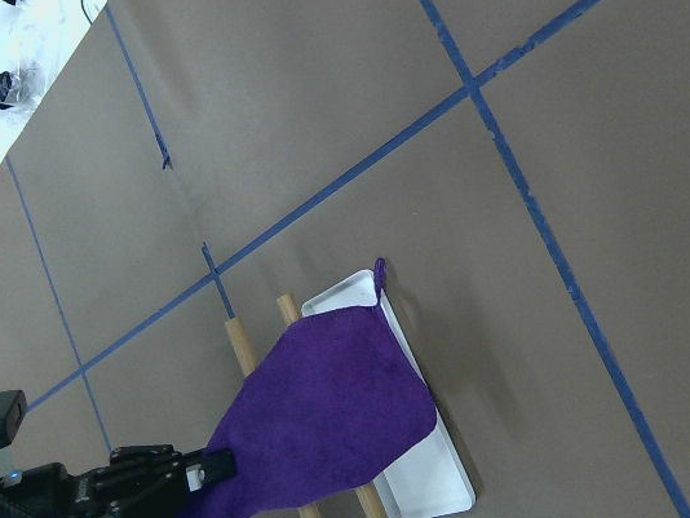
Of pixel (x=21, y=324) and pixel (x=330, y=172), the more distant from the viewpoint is pixel (x=21, y=324).
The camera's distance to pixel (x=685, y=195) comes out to forty-one centimetres.
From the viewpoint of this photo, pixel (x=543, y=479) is fifty-one centimetres away.
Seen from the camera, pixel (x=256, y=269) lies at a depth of seventy centimetres.
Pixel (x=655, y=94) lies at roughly forty-one centimetres from the camera.
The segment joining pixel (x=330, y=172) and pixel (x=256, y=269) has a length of sixteen centimetres.
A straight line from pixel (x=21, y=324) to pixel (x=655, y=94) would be one hundred twelve centimetres long.
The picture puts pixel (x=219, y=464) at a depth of fifty-one centimetres.
